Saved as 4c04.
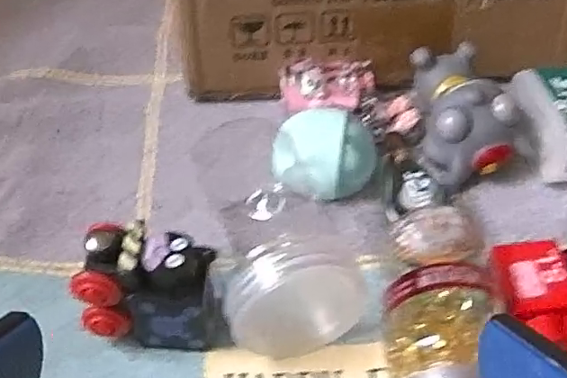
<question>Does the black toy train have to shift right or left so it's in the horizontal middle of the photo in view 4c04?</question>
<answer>right</answer>
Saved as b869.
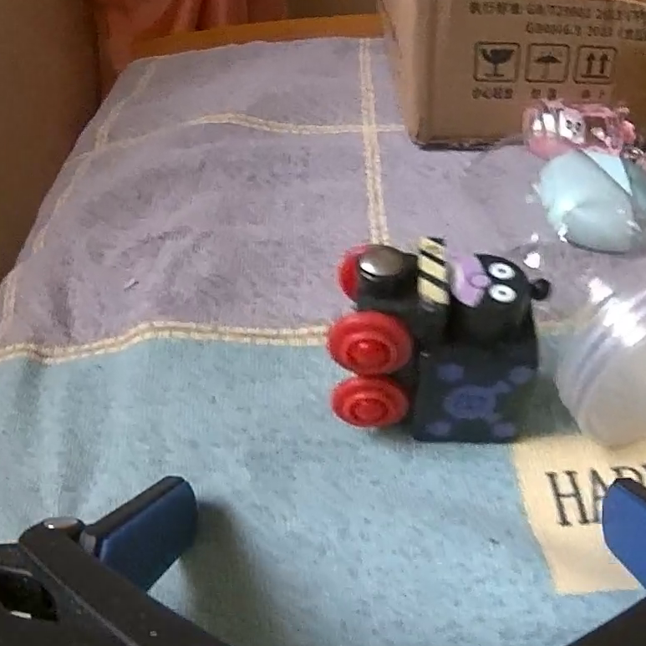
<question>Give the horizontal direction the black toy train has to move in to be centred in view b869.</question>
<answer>left</answer>
